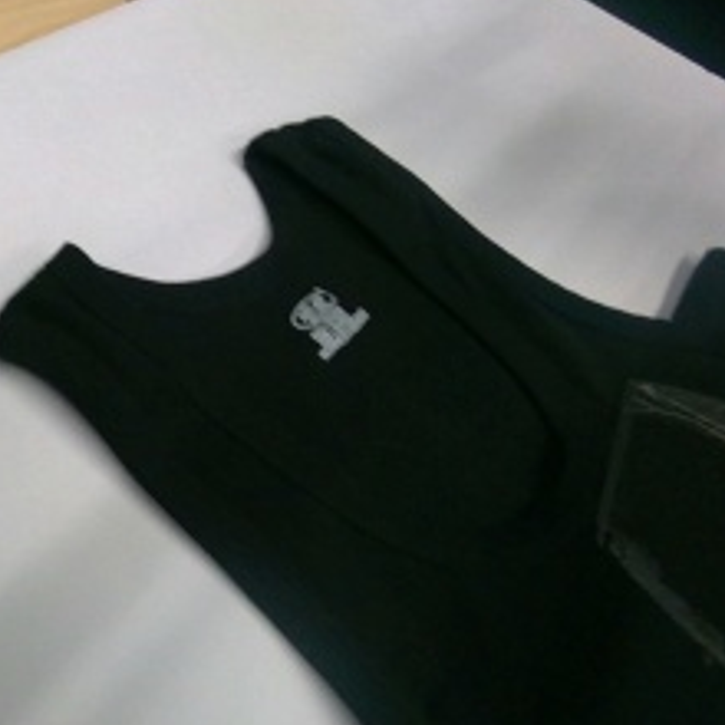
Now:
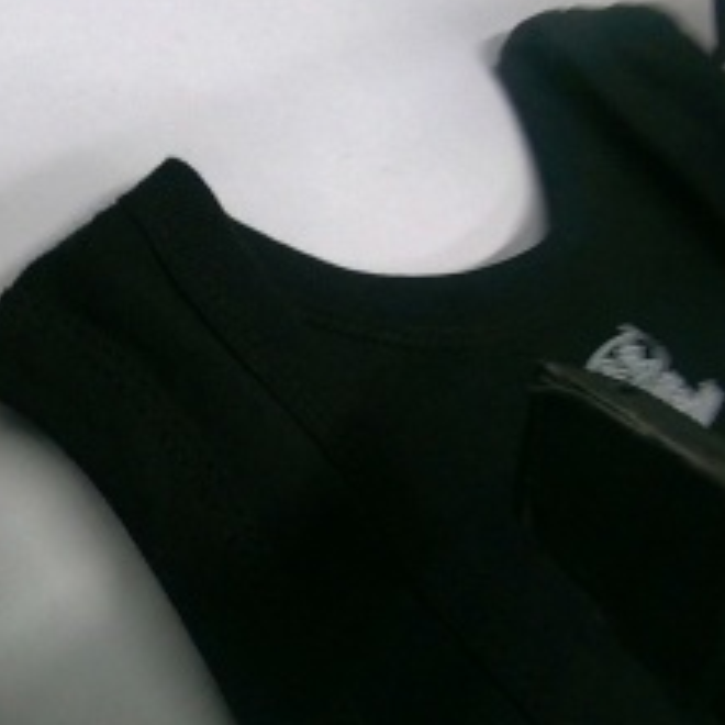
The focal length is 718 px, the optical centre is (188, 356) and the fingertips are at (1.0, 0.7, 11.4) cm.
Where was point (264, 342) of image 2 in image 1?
[124, 319]
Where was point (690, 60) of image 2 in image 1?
[349, 142]
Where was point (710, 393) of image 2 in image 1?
[360, 314]
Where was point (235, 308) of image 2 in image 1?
[108, 306]
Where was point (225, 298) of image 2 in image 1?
[103, 302]
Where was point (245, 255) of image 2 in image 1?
[108, 283]
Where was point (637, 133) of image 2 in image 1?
[319, 186]
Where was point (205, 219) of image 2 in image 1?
[88, 269]
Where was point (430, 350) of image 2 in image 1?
[210, 313]
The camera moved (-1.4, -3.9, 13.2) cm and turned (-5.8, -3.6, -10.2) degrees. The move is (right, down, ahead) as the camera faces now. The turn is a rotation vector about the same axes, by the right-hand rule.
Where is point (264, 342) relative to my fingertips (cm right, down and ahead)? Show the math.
Match in image 1: (124, 319)
Lens distortion: small
Without the rotation = (124, 319) rotated by (5.8, 3.6, 10.2) degrees = (183, 239)
Shift in y = 239 - 342 = -103 px
Pixels from centre = 239 - 356 = -117 px
Depth = (focal length × move down - pixels from centre × move ahead) / shift = (718 × (-3.9) - (-117) × 13.2) / (-103) = (-2800.2 - (-1544.4)) / (-103) = -1255.8 / (-103) = 12.2 cm
Right of the camera = (x - centre x) × depth / focal length = (264 - 188) × 12.2 / 718 = 1.3 cm
Down from the camera = (y - centre y) × depth / focal length = (342 - 356) × 12.2 / 718 = -0.2 cm
From the fingertips = (right, down, depth) - fingertips = (1.3, -0.2, 12.2) - (1.0, 0.7, 11.4) = (0.3, -0.9, 0.8) cm
Between the fingers? maybe
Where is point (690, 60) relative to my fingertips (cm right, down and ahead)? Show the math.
Match in image 1: (349, 142)
Lens distortion: small
Without the rotation = (349, 142) rotated by (5.8, 3.6, 10.2) degrees = (448, 94)
Shift in x = 448 - 690 = -242 px
Pixels from centre = 448 - 188 = 260 px
Depth = (focal length × move right - pixels from centre × move ahead) / shift = (718 × (-1.4) - 260 × 13.2) / (-242) = (-1005.2 - 3432) / (-242) = -4437.2 / (-242) = 18.3 cm
Right of the camera ≈ 13.0 cm
Down from the camera ≈ -7.6 cm
From the fingertips = (right, down, depth) - fingertips = (13.0, -7.6, 18.3) - (1.0, 0.7, 11.4) = (12.0, -8.3, 6.9) cm
Between the fingers? no
